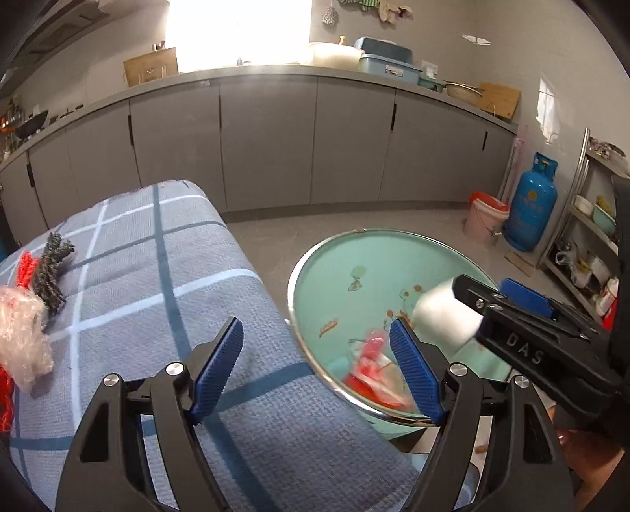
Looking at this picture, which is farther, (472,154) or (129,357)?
(472,154)

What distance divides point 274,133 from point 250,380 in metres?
1.059

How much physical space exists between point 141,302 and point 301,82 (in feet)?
3.453

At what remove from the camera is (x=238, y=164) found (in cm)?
101.0

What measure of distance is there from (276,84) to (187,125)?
41.5 centimetres

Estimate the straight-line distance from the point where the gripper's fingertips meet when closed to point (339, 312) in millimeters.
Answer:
189

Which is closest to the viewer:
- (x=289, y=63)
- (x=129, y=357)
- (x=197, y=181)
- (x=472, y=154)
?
(x=129, y=357)

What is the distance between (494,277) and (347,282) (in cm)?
111.4

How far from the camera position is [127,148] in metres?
0.770

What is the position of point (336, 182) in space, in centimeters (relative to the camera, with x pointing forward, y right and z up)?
(120.3, 11.0, 38.9)

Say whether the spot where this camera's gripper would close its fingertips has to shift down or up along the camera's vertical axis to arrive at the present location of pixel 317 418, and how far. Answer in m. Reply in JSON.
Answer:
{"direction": "down", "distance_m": 0.050}

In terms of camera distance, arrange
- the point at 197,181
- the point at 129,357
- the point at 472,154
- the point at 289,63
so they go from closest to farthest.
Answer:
the point at 129,357
the point at 197,181
the point at 289,63
the point at 472,154

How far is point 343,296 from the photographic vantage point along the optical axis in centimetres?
30.3

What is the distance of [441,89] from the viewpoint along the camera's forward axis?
113.6 cm

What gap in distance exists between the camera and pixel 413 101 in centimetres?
99.4

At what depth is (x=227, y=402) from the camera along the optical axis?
0.112 m

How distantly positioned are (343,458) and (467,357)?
19.5 centimetres

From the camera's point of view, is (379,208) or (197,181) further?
(379,208)

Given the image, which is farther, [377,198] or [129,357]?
[377,198]

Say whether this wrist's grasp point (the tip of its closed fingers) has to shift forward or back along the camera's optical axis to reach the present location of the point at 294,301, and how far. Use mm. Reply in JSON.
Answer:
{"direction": "forward", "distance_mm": 50}

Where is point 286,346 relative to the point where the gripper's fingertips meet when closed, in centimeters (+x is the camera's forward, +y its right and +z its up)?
(1.6, -1.8, -2.1)

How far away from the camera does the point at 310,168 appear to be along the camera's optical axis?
3.670ft

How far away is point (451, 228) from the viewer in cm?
132.7

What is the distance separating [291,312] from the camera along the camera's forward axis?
172 mm

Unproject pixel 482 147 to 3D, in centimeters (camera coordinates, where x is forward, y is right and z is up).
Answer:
(125.9, 115.8, 77.2)

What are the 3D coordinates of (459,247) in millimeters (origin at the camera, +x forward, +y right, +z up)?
(1176, 795, 66)

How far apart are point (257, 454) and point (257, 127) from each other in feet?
3.595
